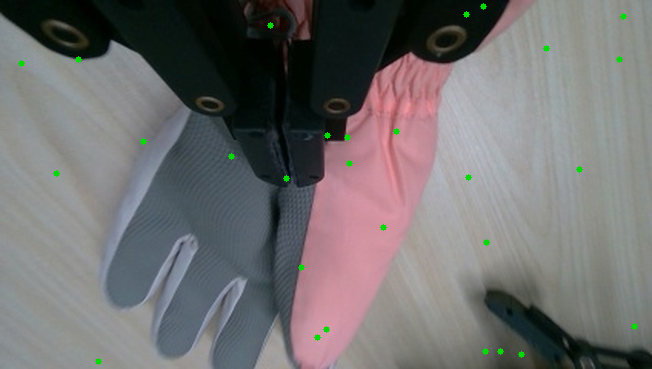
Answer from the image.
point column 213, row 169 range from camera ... 4.5 inches
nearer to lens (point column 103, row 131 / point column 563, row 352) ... point column 103, row 131
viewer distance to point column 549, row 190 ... 6.8 inches
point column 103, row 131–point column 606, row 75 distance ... 8.7 inches
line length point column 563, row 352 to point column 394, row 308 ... 3.3 inches
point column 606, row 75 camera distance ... 5.9 inches
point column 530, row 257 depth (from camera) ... 7.4 inches
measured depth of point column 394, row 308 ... 7.6 inches
